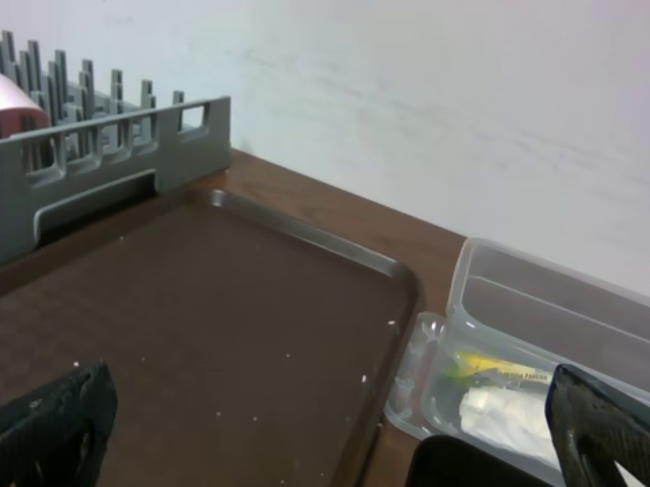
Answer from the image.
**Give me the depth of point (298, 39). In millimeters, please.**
604 mm

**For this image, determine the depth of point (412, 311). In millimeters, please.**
415 mm

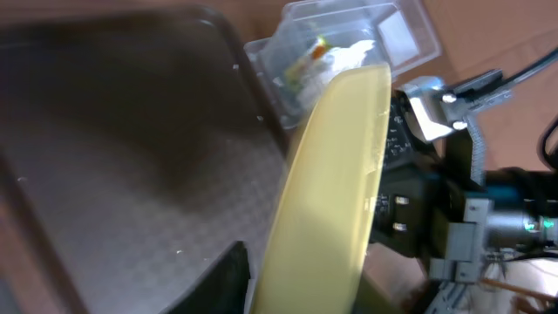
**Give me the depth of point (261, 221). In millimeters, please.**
371 mm

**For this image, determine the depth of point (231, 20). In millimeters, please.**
411 mm

